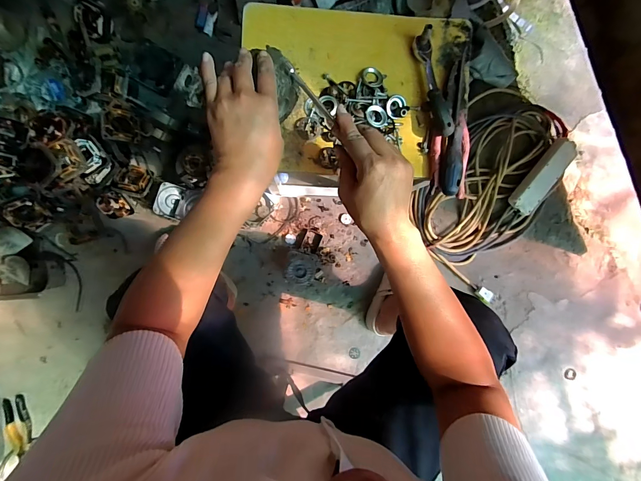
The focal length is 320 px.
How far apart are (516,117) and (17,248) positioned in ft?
4.451

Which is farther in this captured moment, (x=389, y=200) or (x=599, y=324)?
(x=599, y=324)

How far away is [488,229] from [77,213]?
1119 millimetres

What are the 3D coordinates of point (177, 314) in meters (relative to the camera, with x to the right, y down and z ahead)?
(-0.150, 0.078, 0.334)

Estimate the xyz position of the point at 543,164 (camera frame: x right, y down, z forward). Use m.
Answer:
(0.615, -0.210, 0.874)

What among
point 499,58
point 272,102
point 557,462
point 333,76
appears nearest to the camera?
point 272,102

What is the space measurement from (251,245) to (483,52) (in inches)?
31.13

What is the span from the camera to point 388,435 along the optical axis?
0.441 m

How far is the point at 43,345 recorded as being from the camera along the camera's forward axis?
0.817 m

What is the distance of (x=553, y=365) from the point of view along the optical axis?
92.5cm

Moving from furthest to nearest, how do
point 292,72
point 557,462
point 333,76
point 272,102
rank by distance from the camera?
point 557,462 > point 333,76 > point 292,72 > point 272,102

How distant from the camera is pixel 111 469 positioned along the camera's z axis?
17.8 cm

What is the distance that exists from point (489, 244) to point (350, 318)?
45.3 centimetres

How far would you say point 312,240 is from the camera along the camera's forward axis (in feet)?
2.930

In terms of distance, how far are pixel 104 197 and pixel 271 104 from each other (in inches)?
27.32

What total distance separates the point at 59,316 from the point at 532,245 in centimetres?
132.1

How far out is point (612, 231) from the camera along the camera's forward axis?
1007mm

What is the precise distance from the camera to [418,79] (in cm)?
46.5

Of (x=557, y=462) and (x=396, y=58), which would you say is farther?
(x=557, y=462)

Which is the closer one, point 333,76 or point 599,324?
point 333,76

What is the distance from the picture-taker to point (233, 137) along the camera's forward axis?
315 mm

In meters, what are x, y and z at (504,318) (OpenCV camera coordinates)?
(0.542, 0.228, 0.933)

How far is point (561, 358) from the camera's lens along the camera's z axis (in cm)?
93.0
